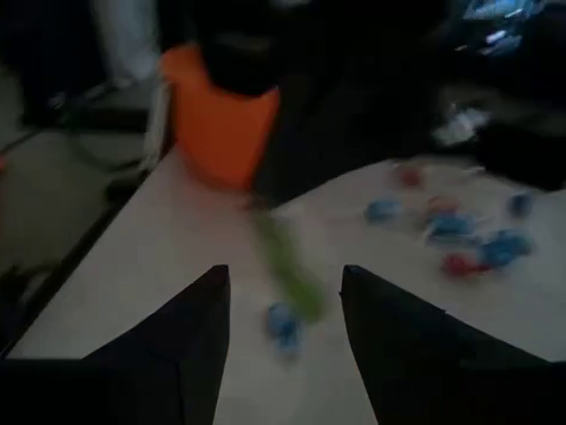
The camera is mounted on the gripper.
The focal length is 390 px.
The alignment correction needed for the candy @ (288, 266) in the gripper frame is 22 millimetres right and 114 millimetres down.
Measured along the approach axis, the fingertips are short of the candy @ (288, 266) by 220 millimetres.
